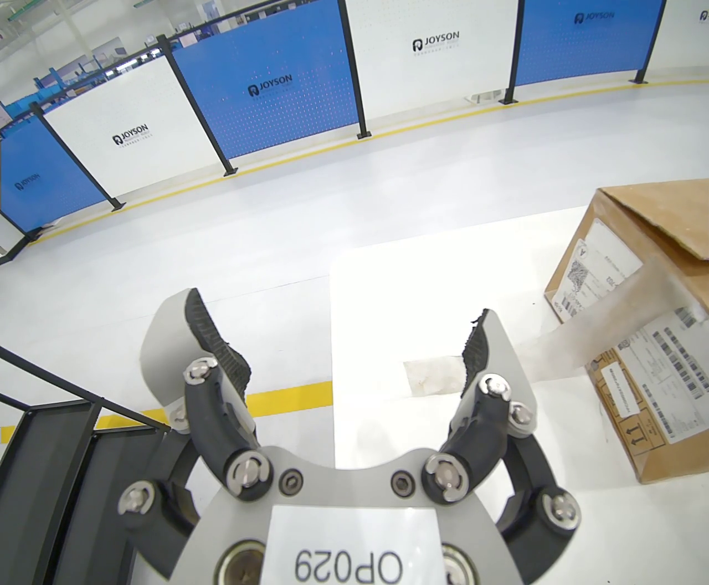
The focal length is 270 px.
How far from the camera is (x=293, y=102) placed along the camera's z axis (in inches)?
92.52

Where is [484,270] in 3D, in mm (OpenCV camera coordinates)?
(236, -44, 434)

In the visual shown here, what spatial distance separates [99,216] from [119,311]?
1936mm

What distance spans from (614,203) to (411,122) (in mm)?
2876

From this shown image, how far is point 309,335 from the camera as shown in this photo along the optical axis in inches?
48.20

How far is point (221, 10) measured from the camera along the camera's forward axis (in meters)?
1.883

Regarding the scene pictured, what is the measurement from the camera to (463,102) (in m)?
2.503

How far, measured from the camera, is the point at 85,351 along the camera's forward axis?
150.6cm

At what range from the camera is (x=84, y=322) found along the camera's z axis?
5.479 ft

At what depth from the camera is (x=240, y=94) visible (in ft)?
7.409

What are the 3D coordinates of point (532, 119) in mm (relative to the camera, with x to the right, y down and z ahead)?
(1658, -1548, 2182)

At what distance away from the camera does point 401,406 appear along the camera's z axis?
0.322 m

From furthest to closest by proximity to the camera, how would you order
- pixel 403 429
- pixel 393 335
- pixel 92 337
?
1. pixel 92 337
2. pixel 393 335
3. pixel 403 429

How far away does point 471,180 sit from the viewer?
5.775ft

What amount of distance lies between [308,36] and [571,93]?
8.495ft

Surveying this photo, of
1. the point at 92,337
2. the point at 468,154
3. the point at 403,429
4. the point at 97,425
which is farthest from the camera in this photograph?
the point at 468,154

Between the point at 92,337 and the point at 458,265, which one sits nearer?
the point at 458,265

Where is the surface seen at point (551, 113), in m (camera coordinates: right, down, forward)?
(1.869, -1.634, 2.197)

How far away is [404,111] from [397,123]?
0.383 feet

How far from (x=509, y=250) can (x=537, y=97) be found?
10.531ft

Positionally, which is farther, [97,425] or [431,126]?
[431,126]

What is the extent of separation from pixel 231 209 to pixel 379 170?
1247 mm

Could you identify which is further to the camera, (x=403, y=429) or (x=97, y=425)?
(x=97, y=425)
